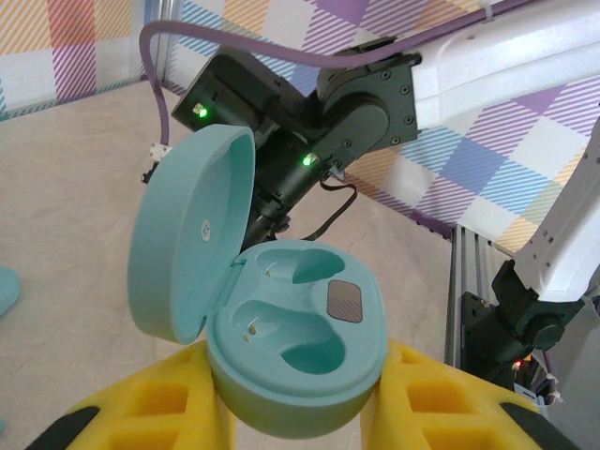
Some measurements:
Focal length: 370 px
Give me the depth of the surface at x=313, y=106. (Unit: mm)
Roughly 287 mm
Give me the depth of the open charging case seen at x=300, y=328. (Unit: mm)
Roughly 83 mm
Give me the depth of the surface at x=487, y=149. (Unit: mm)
Roughly 678 mm
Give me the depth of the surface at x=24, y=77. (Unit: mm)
Roughly 559 mm
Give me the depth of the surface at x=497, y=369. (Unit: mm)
Roughly 470 mm
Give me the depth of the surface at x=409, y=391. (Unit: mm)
Roughly 67 mm
